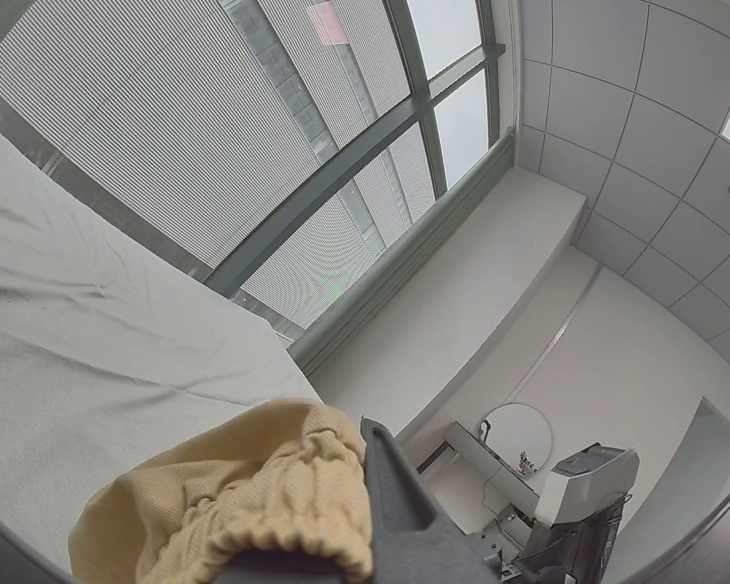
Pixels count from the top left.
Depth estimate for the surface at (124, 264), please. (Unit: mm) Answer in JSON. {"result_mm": 662}
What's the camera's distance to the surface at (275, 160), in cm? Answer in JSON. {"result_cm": 121.0}
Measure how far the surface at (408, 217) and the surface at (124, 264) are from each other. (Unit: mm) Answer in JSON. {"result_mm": 1836}
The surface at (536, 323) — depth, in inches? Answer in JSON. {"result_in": 98.8}
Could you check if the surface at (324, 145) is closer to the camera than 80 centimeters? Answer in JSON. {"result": false}
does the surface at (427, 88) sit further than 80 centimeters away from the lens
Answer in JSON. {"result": true}
